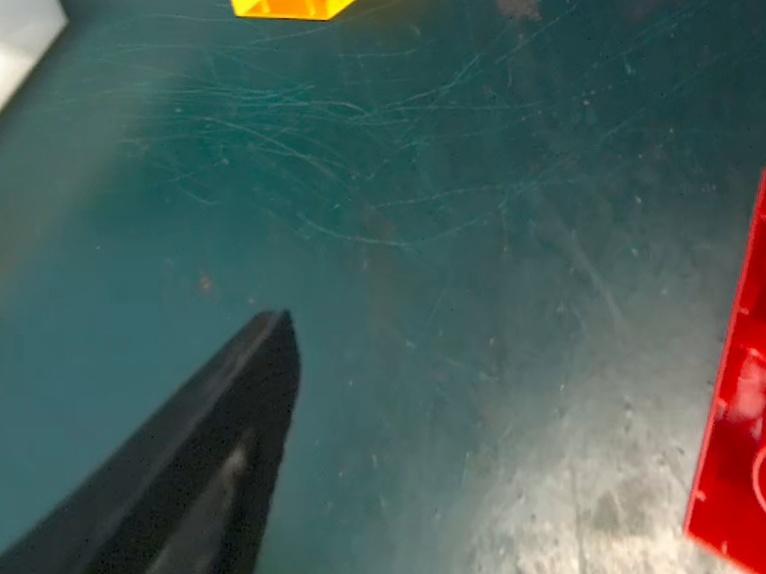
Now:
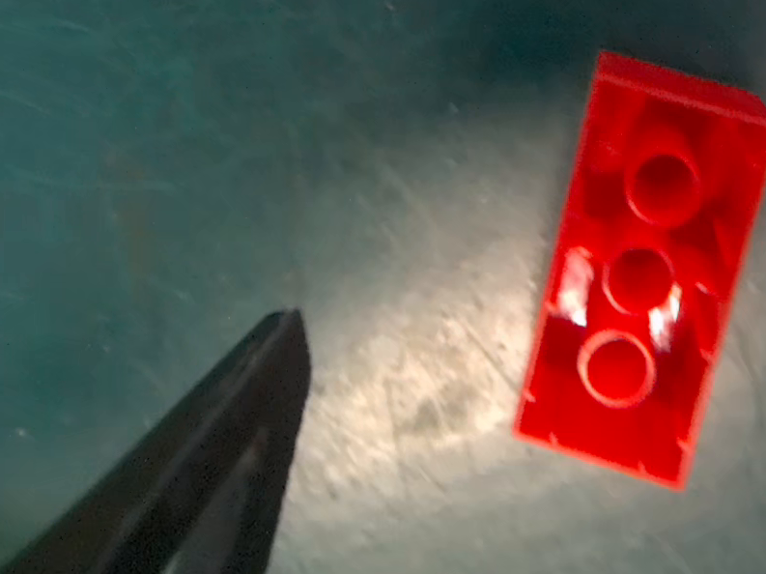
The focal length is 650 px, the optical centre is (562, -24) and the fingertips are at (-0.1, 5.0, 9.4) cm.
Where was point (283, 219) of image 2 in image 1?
[491, 287]
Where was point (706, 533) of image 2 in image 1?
out of view
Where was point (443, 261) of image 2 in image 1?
[626, 350]
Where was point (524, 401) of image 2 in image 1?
[694, 499]
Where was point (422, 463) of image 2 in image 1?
[601, 559]
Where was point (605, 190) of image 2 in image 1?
out of view
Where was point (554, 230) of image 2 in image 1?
[727, 330]
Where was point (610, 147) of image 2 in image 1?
out of view
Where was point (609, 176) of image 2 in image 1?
out of view
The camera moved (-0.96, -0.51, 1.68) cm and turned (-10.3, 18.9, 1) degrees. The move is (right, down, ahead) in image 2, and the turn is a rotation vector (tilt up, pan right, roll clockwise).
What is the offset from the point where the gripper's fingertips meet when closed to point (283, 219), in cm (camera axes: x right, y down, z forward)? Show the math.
Match in image 1: (491, 287)
Lens distortion: small, but non-square pixels can throw off triangulation
Depth ≈ 13.9 cm
Right of the camera ≈ -6.0 cm
Down from the camera ≈ 4.9 cm
From the fingertips = (right, down, depth) - fingertips = (-6.0, 4.9, 13.9) - (-0.1, 5.0, 9.4) = (-5.9, -0.1, 4.5) cm
If I closed now, would that point be between the fingertips? no
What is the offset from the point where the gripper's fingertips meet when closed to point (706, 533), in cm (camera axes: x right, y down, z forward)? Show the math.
Match in image 1: out of view, so can't triangulate
Depth ≈ 13.7 cm
Right of the camera ≈ 3.0 cm
Down from the camera ≈ 11.0 cm
From the fingertips = (right, down, depth) - fingertips = (3.0, 11.0, 13.7) - (-0.1, 5.0, 9.4) = (3.1, 6.0, 4.3) cm
If I closed now, would that point be between the fingertips? no
